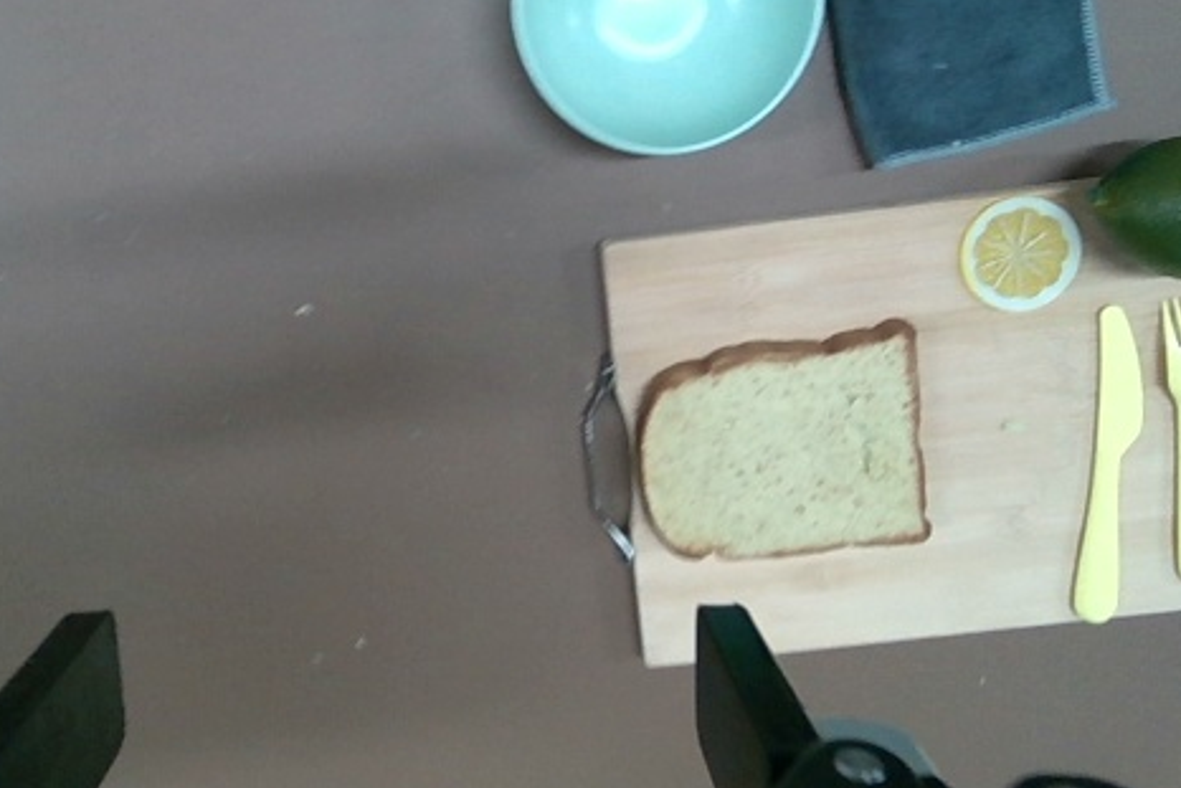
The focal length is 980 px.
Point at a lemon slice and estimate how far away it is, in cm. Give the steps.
Position in the image: (1022, 241)
Opposite edges: (961, 253), (1080, 253)
Size in pixels = 1080 - 961 = 119 px
Real size ≈ 5.9 cm
Depth = focal length · real size / size in pixels = 980 · 5.9 / 119 = 48.6 cm
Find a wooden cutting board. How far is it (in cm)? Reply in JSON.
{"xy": [1007, 381], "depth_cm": 50.0}
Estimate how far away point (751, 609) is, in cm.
53.0
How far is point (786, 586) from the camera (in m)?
0.526
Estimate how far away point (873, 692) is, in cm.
54.6
